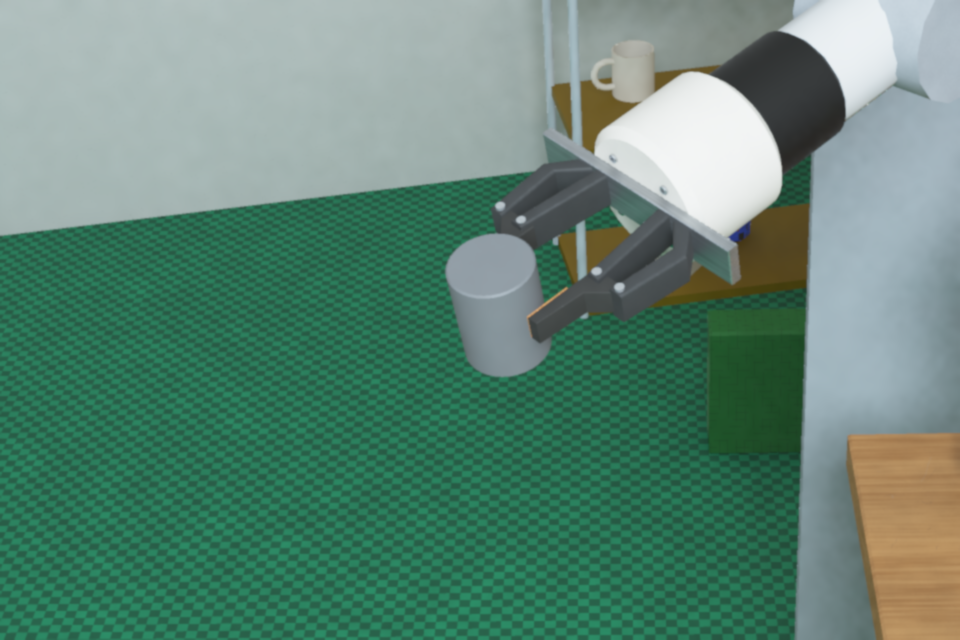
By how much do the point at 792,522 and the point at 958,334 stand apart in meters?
1.095

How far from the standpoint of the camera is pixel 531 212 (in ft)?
3.010

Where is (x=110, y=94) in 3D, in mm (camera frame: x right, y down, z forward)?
(-627, -383, 3339)

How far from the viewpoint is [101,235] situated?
11.244ft

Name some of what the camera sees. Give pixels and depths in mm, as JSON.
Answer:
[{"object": "cylinder", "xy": [496, 303], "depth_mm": 863}]

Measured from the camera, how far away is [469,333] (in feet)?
2.901

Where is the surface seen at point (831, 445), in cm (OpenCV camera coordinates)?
(29.4, 10.5, 164.6)

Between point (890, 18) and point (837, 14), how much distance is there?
0.026m

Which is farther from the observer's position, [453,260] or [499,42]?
[499,42]

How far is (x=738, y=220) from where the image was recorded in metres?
0.919

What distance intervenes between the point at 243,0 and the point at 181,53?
0.464ft

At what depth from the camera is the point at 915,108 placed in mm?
1476

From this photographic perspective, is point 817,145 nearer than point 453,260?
No

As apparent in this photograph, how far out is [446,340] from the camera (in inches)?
121.11

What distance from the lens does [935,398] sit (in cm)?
161.5

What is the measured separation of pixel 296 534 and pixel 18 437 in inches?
20.01

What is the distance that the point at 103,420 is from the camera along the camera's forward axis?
9.662 feet

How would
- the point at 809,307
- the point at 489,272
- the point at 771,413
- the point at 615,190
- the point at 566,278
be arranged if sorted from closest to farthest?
the point at 489,272
the point at 615,190
the point at 809,307
the point at 771,413
the point at 566,278
